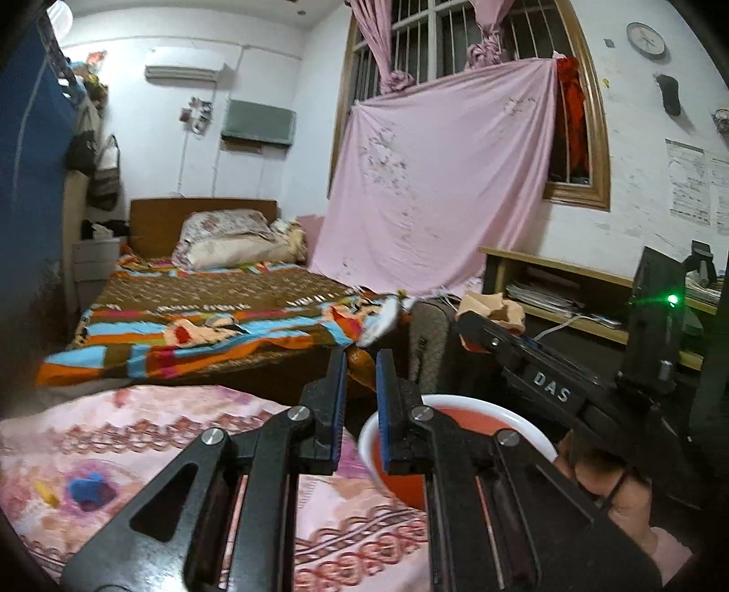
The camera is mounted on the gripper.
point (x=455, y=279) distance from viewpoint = 116.3 centimetres
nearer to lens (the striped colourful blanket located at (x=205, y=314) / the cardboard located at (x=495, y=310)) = The cardboard
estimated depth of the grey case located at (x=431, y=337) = 88.7 centimetres
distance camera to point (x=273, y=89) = 221.0 centimetres
